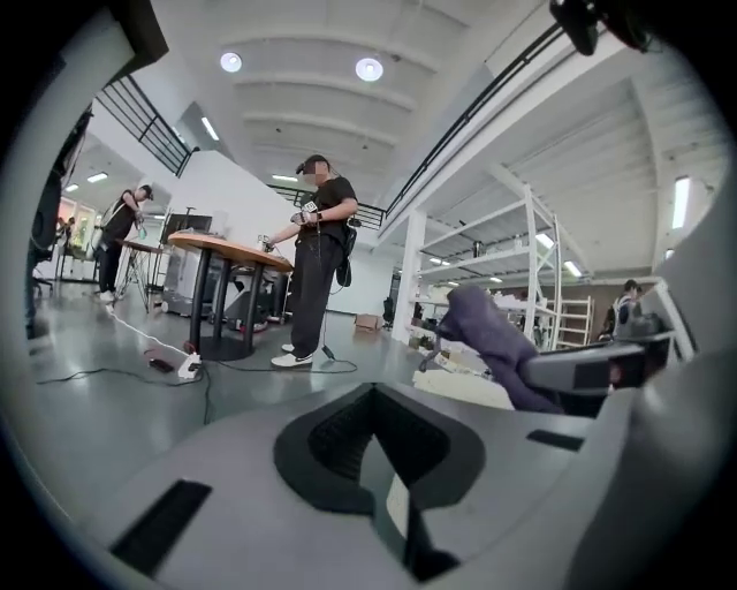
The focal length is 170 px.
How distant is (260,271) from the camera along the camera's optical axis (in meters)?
1.229

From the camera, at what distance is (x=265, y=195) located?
3161 mm

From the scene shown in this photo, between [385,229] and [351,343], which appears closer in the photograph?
[351,343]

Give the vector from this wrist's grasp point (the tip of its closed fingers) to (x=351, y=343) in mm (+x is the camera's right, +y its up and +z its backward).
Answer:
(-246, -560, -2090)

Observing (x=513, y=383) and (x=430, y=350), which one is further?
(x=430, y=350)

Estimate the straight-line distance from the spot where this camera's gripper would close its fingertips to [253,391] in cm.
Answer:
99.2

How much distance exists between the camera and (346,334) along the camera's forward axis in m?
2.681

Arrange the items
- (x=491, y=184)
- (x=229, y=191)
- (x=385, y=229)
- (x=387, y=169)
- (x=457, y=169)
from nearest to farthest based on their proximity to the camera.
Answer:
(x=457, y=169) → (x=491, y=184) → (x=229, y=191) → (x=385, y=229) → (x=387, y=169)

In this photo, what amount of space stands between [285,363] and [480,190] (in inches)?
136.44

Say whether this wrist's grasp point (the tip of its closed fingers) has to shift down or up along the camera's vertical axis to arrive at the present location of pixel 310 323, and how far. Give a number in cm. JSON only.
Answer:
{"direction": "down", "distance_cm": 13.1}

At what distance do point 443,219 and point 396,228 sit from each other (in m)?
1.082

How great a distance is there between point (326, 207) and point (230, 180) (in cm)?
379.9

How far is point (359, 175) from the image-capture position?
6216 millimetres

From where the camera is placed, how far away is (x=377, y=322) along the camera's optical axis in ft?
10.557

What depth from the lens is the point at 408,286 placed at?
111.61 inches

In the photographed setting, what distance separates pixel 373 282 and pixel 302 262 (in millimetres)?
5054

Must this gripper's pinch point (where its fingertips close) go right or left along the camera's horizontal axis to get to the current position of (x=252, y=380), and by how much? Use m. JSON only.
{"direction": "left", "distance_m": 0.692}

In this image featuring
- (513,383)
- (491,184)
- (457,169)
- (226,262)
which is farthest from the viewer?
(491,184)

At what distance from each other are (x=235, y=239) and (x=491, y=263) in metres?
4.331

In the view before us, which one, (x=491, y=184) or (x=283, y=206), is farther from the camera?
(x=283, y=206)

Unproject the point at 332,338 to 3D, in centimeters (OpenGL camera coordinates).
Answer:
(-52.0, -56.9, -231.8)

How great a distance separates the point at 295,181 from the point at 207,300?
7297 mm

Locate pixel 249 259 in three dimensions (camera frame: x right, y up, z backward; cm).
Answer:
(-89.0, 27.3, -111.6)

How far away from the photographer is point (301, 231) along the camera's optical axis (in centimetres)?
123.8

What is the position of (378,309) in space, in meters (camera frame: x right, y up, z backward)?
(0.292, -0.456, -6.218)

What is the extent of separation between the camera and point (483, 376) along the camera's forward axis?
1.556 metres

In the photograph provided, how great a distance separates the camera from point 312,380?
1046mm
